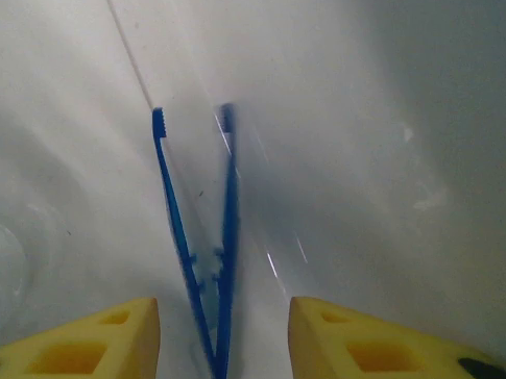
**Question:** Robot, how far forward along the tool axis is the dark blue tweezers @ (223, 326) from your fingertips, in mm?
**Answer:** around 39 millimeters

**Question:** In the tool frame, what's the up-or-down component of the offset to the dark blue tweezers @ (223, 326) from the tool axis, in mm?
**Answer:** 46 millimeters down

